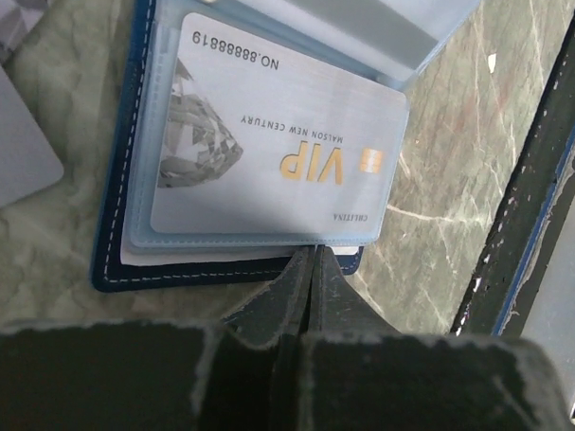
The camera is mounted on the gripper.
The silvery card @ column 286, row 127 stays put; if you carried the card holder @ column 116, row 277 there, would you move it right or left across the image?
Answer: Right
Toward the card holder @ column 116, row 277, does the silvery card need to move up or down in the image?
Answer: Down
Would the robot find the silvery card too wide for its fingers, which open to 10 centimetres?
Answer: No
